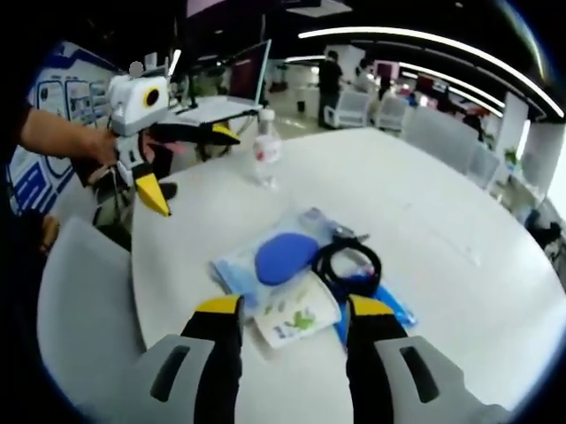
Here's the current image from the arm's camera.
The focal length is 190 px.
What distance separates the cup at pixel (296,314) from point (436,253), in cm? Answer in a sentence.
In the real scene, the cup at pixel (296,314) and point (436,253) are separated by 31.0 cm, point to point.

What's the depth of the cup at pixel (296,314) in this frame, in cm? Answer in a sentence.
Measured from the camera, the cup at pixel (296,314) is 16.8 cm away.

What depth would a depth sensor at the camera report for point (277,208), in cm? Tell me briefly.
Point (277,208) has a depth from the camera of 38.1 cm.

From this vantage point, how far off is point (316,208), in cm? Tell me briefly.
The distance between the lens and point (316,208) is 35.4 cm.

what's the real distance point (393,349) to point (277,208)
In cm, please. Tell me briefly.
The distance of point (393,349) from point (277,208) is about 34.4 cm.

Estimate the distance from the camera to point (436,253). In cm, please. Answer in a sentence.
In this image, the depth of point (436,253) is roughly 28.8 cm.

